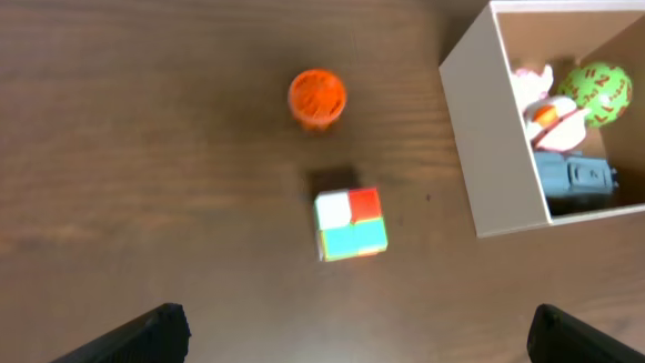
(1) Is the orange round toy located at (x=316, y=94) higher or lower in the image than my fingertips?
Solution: In the image, the orange round toy located at (x=316, y=94) appears higher than the fingertips.
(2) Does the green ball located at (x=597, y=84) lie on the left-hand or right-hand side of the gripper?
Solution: Right!
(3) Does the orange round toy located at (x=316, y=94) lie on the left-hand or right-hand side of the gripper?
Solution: Left!
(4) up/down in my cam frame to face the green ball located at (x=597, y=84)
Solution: Head up to aim at the green ball located at (x=597, y=84).
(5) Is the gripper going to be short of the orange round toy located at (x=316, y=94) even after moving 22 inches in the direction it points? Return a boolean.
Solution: false
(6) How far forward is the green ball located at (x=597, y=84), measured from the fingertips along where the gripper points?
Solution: 11.5 inches or so.
